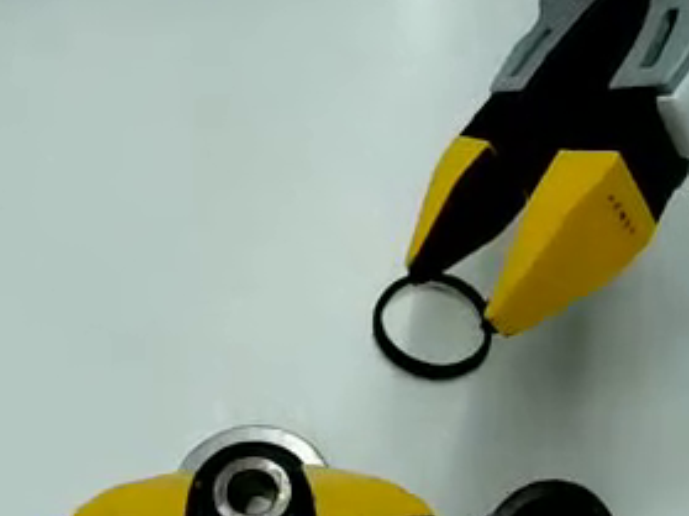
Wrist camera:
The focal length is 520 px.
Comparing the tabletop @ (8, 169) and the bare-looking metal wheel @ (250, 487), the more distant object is the tabletop.
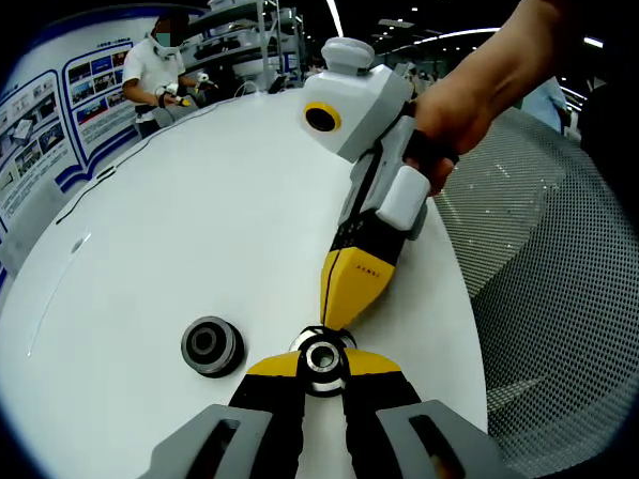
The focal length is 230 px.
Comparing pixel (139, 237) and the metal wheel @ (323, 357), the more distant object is pixel (139, 237).
